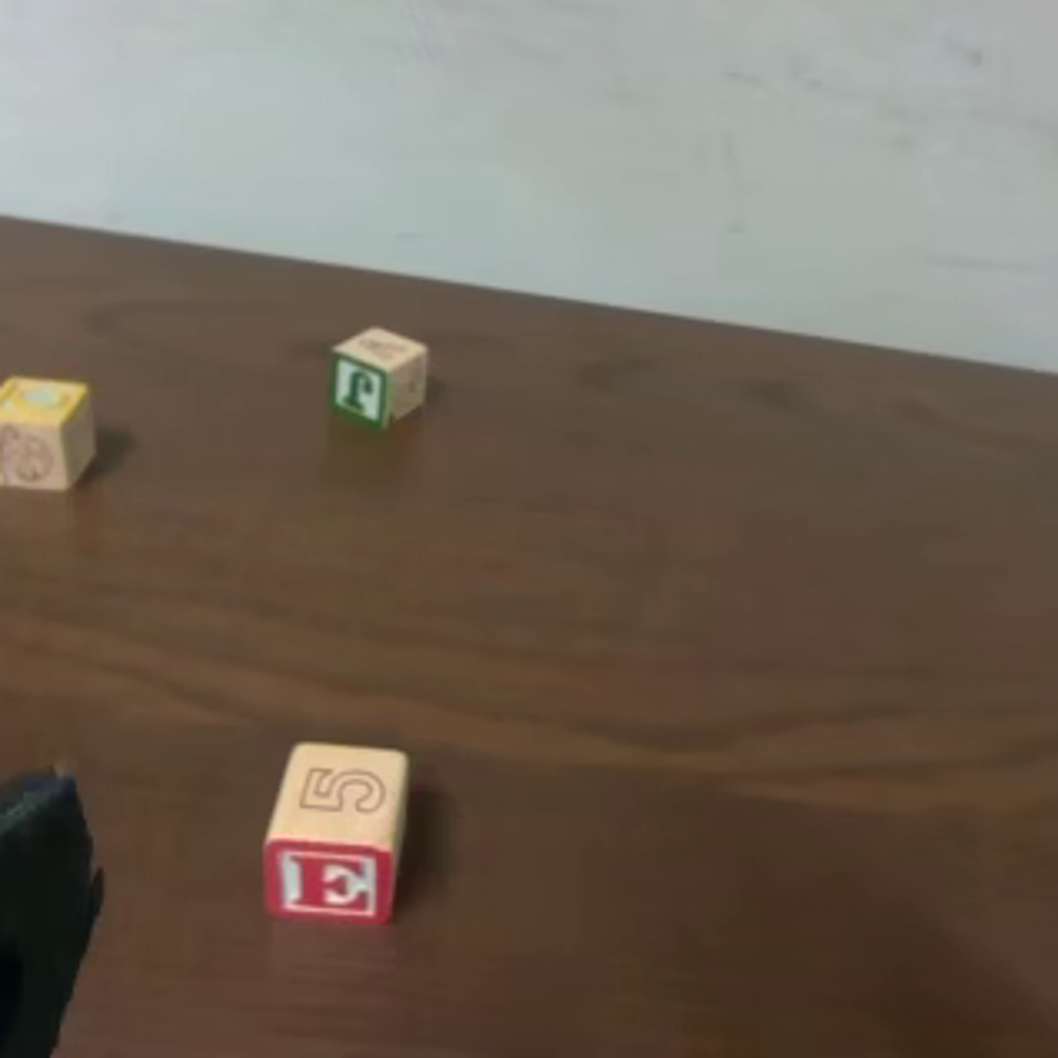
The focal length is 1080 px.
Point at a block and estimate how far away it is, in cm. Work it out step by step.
Pixel: (331, 856)
Opposite edges: (326, 920), (342, 748)
Apparent size = sqrt((342 - 326)^2 + (920 - 748)^2) = 173 px
Physical size ≈ 4.1 cm
Distance = focal length * physical size / apparent size = 1080 * 4.1 / 173 = 25.6 cm
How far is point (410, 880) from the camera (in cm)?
28.3
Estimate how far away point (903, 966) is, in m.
0.282
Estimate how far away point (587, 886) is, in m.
0.289
